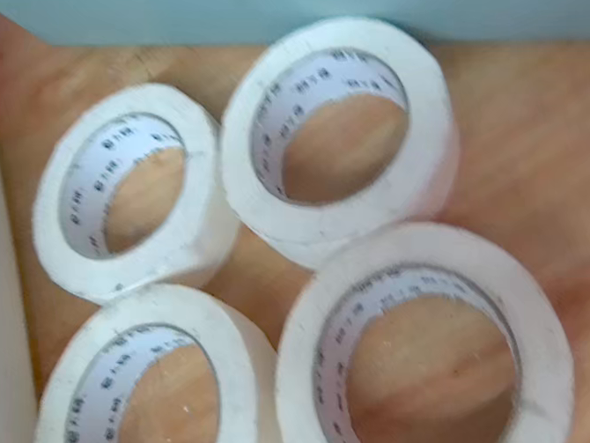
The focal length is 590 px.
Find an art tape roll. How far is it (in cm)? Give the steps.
Pixel: (332, 61)
Edges: (223, 185), (445, 86)
Size in pixels = sqrt((445 - 223)^2 + (185 - 86)^2) = 243 px
Real size: about 11.5 cm
Depth = focal length * real size / size in pixels = 590 * 11.5 / 243 = 27.9 cm
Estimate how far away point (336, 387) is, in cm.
26.2
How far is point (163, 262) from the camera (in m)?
0.290
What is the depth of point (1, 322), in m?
0.314
